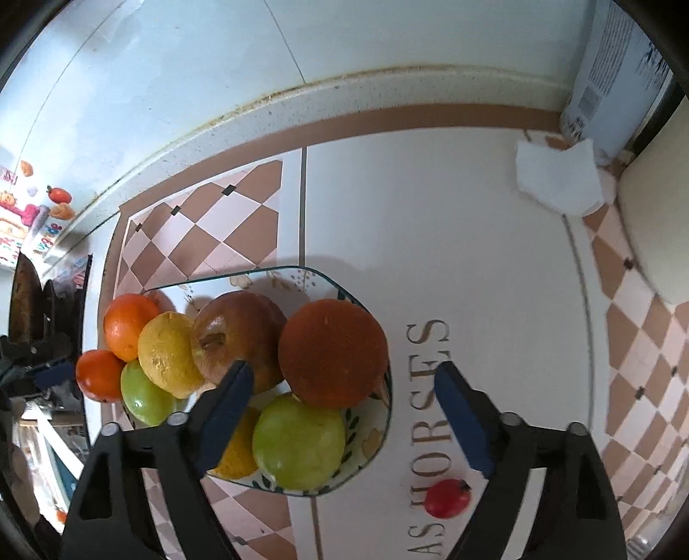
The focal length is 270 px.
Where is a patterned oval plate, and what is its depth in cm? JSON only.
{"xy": [290, 286], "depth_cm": 17.7}
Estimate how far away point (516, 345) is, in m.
0.154
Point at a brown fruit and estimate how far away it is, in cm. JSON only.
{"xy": [333, 346], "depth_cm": 11.3}
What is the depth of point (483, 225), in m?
0.177
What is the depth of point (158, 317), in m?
0.157
